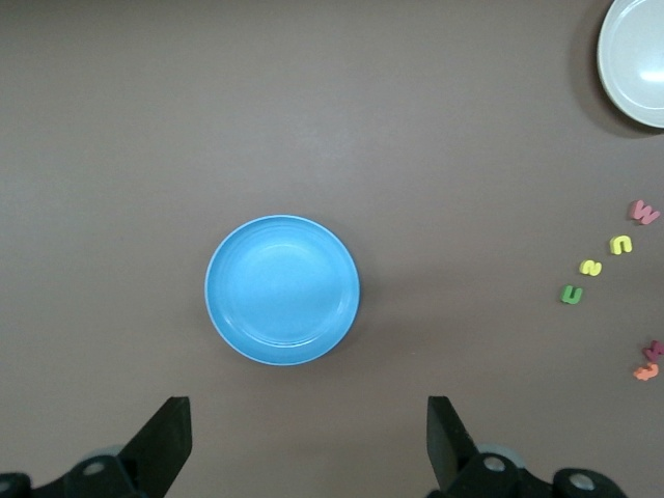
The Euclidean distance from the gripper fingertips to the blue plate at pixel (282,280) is 37.3 cm.
